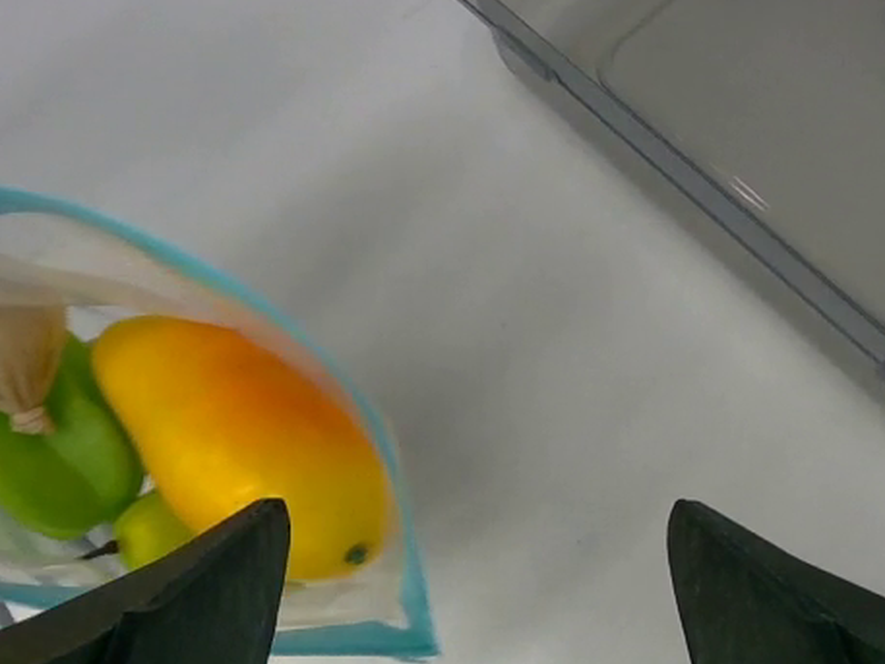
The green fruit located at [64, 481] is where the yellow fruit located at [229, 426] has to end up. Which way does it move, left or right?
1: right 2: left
2
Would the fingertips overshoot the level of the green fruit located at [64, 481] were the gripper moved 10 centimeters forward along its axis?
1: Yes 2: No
1
